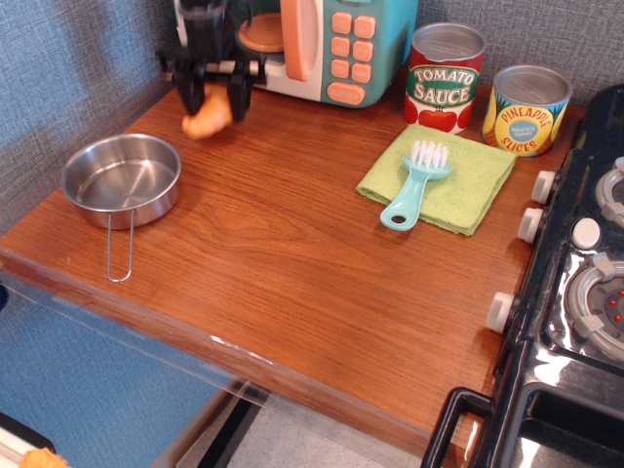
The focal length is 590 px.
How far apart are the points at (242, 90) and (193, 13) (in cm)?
7.9
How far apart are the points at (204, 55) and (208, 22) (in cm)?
3.2
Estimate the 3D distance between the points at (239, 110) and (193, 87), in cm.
5.0
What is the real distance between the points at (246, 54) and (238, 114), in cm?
5.8
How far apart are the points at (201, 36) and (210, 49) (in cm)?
1.3
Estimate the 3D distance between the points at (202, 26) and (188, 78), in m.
0.056
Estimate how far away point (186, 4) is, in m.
0.480
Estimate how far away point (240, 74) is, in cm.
52.4
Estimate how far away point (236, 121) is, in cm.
55.9
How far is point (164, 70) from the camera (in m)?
0.541
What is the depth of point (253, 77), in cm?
52.8
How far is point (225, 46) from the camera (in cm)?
52.2
